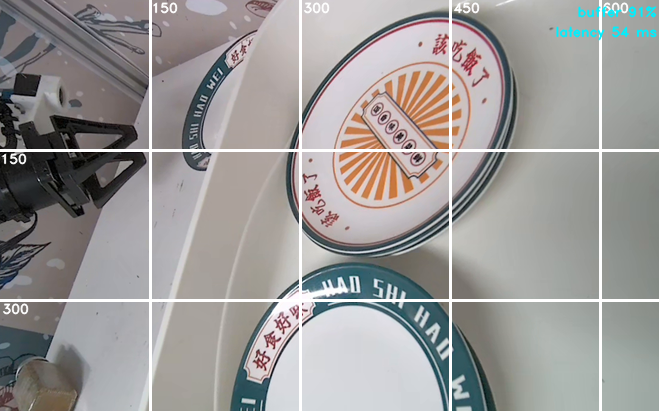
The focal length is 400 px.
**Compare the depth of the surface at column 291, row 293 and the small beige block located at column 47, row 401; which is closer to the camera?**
surface at column 291, row 293

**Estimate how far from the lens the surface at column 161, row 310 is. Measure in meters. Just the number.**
0.444

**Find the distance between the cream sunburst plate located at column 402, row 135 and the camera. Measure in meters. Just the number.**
0.309

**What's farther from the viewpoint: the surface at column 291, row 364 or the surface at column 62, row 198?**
surface at column 62, row 198

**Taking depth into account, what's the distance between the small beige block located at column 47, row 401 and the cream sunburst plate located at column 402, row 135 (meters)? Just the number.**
0.506

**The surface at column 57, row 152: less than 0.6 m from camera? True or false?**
True.

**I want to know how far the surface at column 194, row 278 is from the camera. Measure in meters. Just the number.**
0.291

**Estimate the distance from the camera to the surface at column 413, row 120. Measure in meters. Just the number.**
0.309

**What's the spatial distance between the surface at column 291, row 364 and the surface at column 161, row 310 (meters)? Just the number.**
0.231

